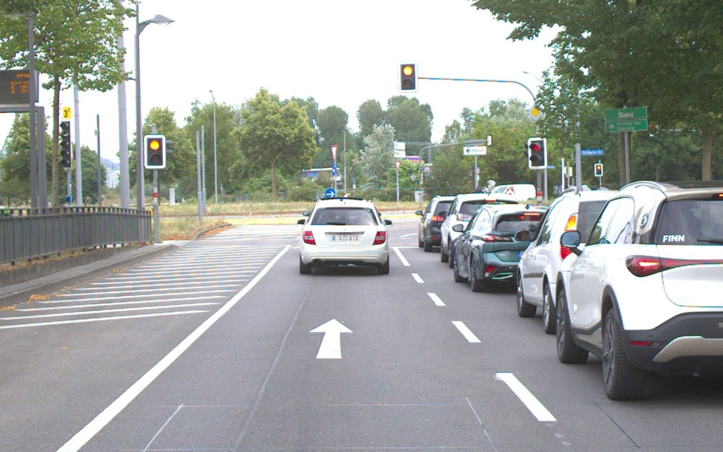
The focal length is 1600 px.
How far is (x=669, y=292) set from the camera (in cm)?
1129

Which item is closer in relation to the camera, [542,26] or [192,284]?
[192,284]

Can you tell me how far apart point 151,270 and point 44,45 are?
16.0 feet

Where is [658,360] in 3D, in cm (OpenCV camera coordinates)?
(209, 94, 1123)

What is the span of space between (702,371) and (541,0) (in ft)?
74.3

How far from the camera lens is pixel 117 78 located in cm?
3336

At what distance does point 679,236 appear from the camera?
11.5 meters

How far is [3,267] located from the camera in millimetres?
24945

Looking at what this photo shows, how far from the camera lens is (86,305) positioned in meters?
22.1

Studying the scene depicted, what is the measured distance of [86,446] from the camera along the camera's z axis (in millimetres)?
9718

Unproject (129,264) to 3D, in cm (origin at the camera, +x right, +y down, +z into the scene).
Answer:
(-467, 77, 3212)

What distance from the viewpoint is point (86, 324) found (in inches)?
748

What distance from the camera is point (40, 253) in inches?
1057

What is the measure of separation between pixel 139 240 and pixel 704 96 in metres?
14.9

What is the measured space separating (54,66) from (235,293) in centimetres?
870

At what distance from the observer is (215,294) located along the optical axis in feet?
80.2

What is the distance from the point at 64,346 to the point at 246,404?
16.5 feet

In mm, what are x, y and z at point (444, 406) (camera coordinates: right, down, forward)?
(597, 1283, 11438)

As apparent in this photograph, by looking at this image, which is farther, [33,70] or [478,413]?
[33,70]

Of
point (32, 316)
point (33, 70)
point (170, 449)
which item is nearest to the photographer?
point (170, 449)

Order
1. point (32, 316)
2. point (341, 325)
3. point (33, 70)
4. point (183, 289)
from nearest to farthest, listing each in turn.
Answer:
point (341, 325) → point (32, 316) → point (183, 289) → point (33, 70)

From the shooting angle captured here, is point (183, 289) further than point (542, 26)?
No

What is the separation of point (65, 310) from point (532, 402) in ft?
35.5
